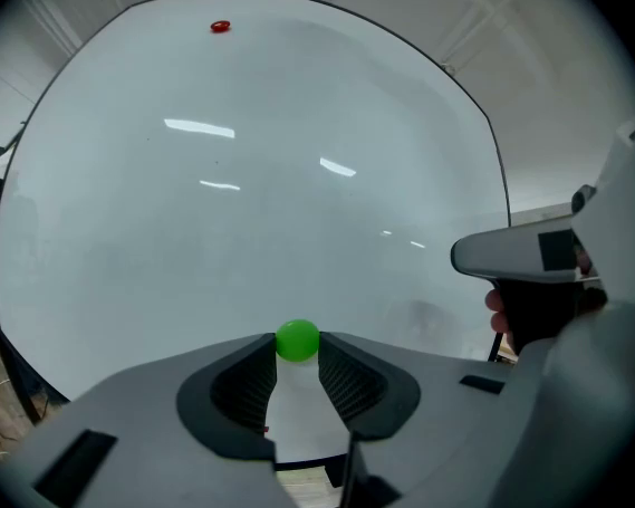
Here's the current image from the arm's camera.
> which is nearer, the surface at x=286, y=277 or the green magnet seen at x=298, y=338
Of the green magnet seen at x=298, y=338 and the surface at x=286, y=277, the one nearer the lens is the green magnet seen at x=298, y=338.
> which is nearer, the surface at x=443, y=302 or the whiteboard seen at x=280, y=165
Of the whiteboard seen at x=280, y=165 and the surface at x=443, y=302, the one nearer the lens is the whiteboard seen at x=280, y=165.
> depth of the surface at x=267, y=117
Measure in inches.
The distance between the lens and the surface at x=267, y=117 is 5.1 in.
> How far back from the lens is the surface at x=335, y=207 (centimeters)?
The camera sees the surface at x=335, y=207 at a depth of 15.0 cm.
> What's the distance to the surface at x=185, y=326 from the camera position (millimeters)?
The surface at x=185, y=326 has a depth from the camera of 111 mm.
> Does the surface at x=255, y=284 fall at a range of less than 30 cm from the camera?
yes
